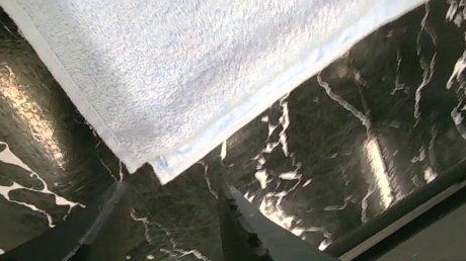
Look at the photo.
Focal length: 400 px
Operator: Tell me if the tool tip is pointed at the towel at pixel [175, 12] with no more than 34 mm of miss. Return a boolean.
Robot: True
Operator: How far forward, along the gripper's axis, is the towel from the tips of the jaws? Report lengths in mm. No need to be exact. Tell me briefly.
Robot: Approx. 101 mm.
